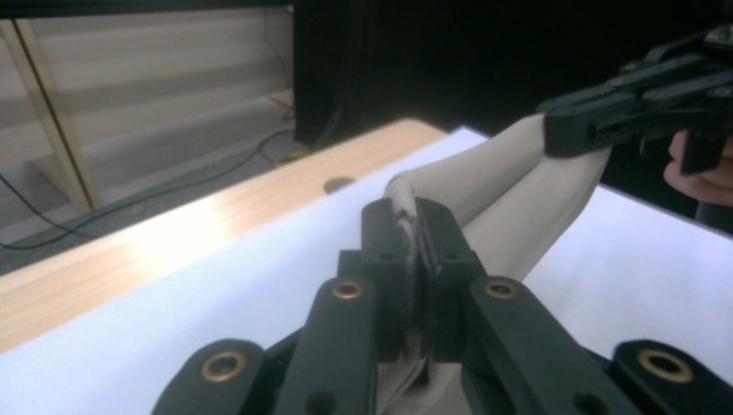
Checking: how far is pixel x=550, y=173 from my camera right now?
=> Its depth is about 17.3 cm.
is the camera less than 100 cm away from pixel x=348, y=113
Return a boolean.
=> false
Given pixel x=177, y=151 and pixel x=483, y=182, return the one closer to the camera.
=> Pixel x=483, y=182 is in front.
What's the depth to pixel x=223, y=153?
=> Estimated at 176.0 cm.
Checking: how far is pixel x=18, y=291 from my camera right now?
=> 29.8 cm.
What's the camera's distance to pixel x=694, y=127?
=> Pixel x=694, y=127 sits about 16.8 cm away.
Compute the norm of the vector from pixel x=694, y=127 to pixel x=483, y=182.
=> The distance is about 10.3 cm.
